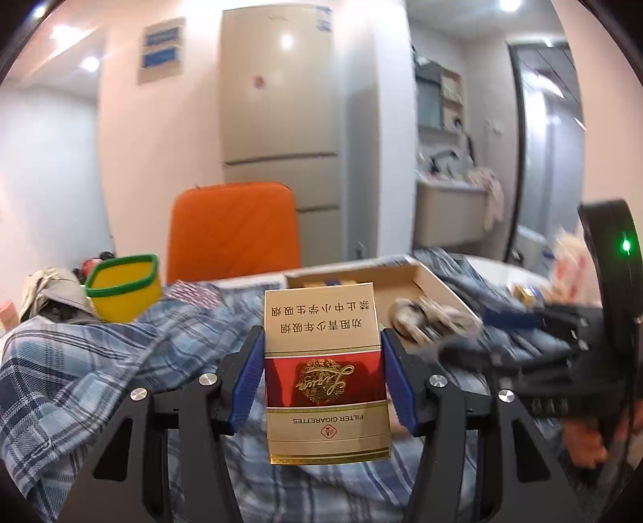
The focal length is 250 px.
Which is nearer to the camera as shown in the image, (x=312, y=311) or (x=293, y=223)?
(x=312, y=311)

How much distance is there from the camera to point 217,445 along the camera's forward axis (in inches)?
1.97

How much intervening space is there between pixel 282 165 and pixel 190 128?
77.3 centimetres

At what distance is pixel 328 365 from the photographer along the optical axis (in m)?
0.11

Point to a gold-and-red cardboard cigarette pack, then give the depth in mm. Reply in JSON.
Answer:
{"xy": [323, 376], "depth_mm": 106}

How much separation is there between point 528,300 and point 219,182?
1553 mm

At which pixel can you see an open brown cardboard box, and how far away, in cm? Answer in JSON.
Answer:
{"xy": [426, 277], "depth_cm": 39.5}

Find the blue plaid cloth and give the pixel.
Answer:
[80, 382]

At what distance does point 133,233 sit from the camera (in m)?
1.31

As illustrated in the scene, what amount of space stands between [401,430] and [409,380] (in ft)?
0.53

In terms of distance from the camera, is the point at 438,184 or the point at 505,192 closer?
the point at 438,184

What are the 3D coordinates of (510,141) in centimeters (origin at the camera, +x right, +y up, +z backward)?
(150.1, 99.8, -131.0)

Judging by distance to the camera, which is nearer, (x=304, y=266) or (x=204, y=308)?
(x=204, y=308)

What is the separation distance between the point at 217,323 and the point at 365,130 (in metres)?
1.32

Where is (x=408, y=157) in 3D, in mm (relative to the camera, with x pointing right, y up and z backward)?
(490, 610, -1206)

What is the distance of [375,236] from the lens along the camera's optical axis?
138.3 centimetres

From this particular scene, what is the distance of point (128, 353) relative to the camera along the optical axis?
18.0 cm

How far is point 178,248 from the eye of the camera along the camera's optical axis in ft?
1.83

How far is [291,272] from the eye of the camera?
512 millimetres

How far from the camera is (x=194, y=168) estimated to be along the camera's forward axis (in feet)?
4.22
